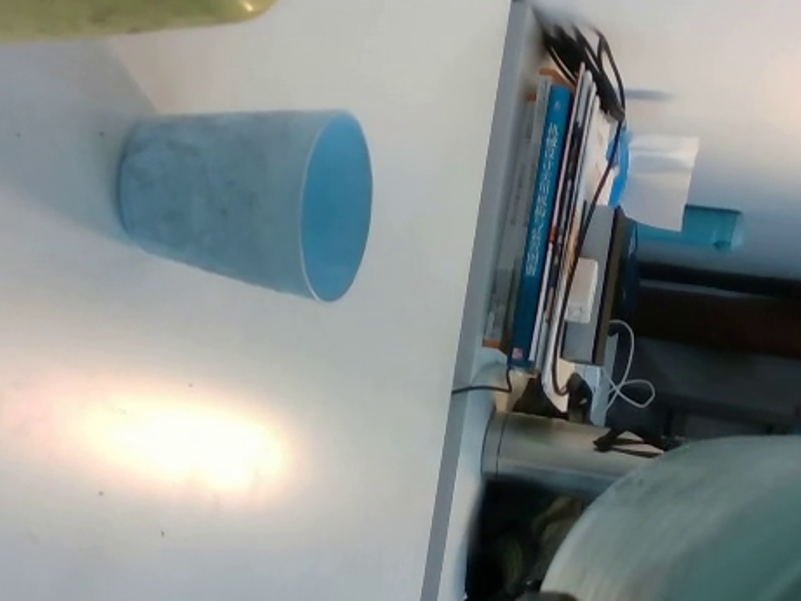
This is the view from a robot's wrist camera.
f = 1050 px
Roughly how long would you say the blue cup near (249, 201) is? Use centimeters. 10.8
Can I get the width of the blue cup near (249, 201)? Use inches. 2.6
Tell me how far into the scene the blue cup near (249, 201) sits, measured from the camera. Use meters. 0.407
